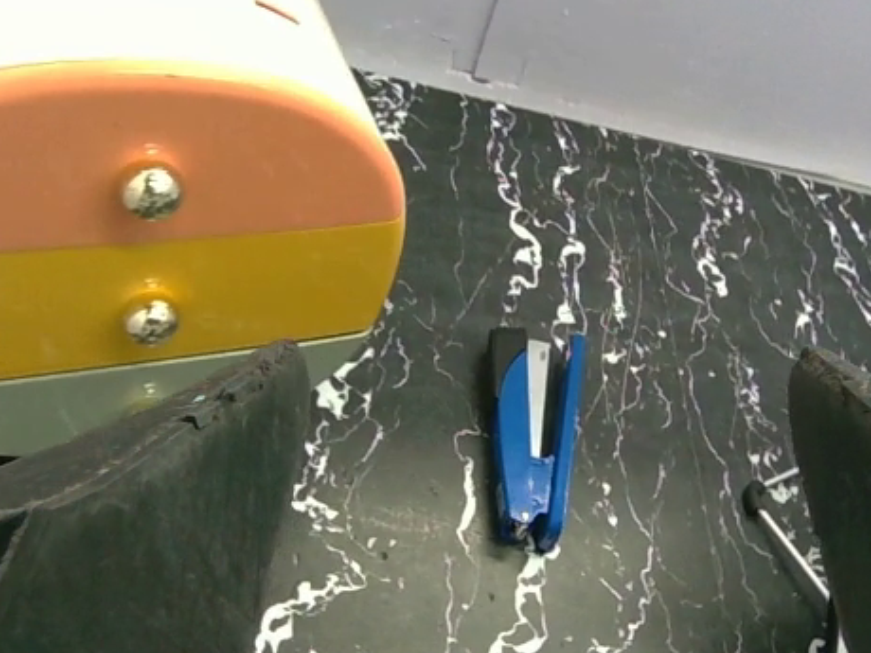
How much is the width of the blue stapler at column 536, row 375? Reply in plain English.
The real-world width of the blue stapler at column 536, row 375 is close to 4.8 cm.
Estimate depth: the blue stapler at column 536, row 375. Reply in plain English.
From the lens, the blue stapler at column 536, row 375 is about 53.7 cm away.
